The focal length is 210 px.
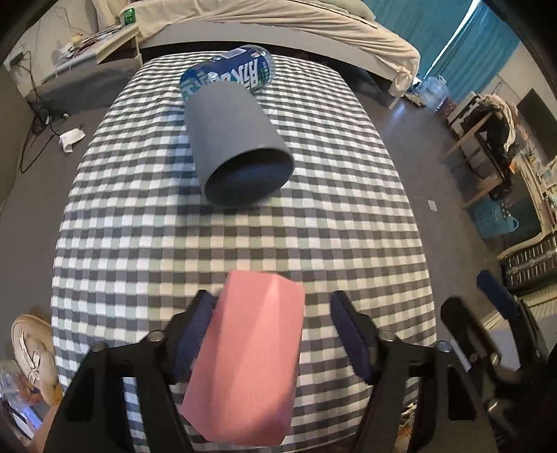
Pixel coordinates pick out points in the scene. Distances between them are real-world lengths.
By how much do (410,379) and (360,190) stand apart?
0.214 meters

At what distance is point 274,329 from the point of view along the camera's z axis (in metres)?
0.101

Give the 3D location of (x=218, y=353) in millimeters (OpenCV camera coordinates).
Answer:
(-26, 57, 94)

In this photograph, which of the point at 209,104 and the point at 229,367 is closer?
the point at 229,367

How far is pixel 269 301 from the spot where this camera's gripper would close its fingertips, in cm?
2.2

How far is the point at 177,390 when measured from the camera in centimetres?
11.8

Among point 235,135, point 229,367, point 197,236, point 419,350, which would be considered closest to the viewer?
point 419,350

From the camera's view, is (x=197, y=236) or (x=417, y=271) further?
(x=417, y=271)

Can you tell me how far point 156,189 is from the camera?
171 mm

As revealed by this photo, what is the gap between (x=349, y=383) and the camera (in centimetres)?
14.2

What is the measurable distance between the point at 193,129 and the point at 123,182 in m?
0.091

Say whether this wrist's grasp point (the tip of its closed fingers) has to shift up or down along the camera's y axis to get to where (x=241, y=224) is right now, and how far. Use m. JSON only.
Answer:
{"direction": "up", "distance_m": 0.046}

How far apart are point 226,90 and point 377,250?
20.1cm

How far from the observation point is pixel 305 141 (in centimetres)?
22.5

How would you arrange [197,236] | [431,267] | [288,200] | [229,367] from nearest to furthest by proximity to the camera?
1. [229,367]
2. [197,236]
3. [288,200]
4. [431,267]

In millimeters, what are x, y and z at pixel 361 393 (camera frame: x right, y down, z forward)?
(80, 136, 140)

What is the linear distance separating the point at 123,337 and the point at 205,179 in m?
0.135

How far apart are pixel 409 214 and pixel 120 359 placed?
28.6cm

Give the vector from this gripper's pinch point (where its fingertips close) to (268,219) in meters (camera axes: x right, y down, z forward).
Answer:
(-0.002, -0.051, 0.051)

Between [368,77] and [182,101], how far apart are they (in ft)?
6.489

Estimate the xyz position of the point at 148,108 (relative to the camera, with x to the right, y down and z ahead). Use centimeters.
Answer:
(-15.8, -16.9, 20.6)

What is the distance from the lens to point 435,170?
113.9cm

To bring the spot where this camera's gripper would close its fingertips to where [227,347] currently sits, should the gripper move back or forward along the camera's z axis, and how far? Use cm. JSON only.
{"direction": "back", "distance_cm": 3.5}

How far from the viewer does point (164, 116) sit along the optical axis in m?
0.203

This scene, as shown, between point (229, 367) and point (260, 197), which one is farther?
point (260, 197)

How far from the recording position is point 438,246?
0.889m

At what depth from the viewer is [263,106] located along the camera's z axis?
0.236 meters
